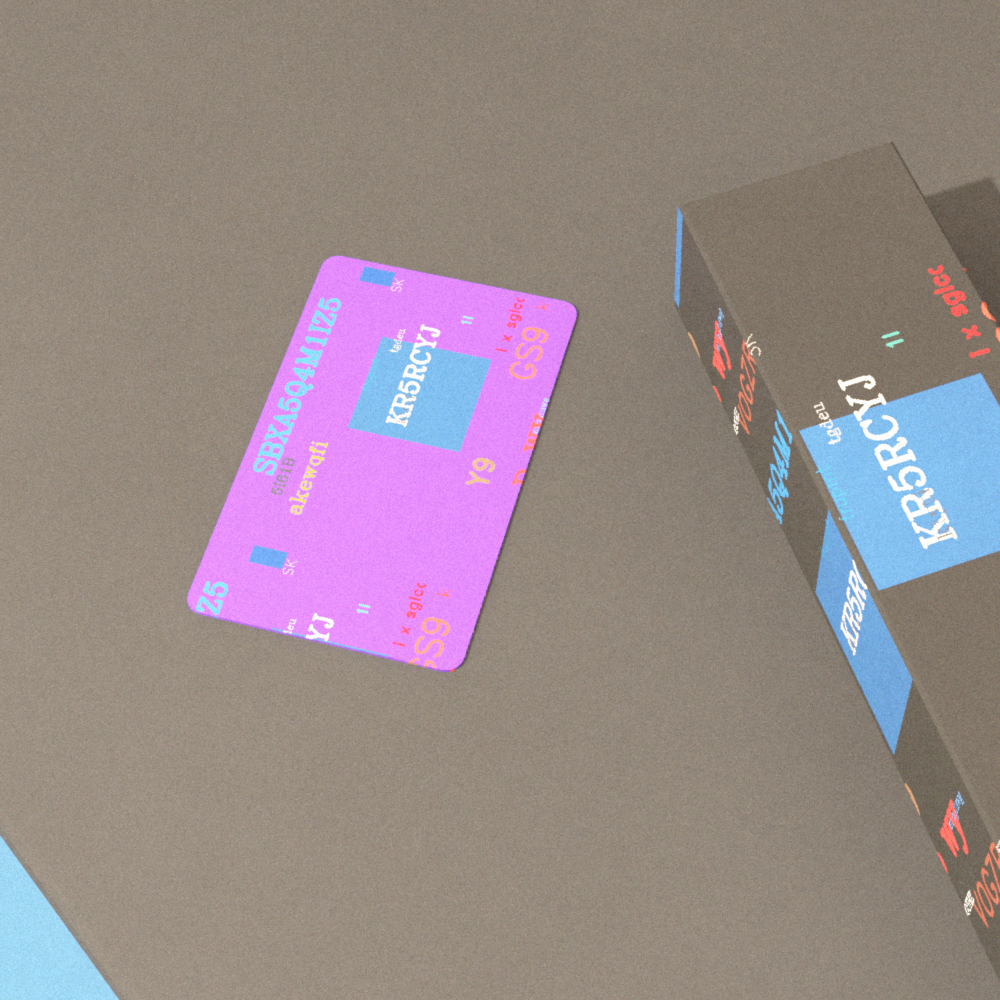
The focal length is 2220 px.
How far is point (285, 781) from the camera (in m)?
0.397
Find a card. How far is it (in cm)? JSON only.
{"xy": [386, 463], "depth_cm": 43.0}
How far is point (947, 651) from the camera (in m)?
0.368
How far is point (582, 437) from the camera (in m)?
0.432
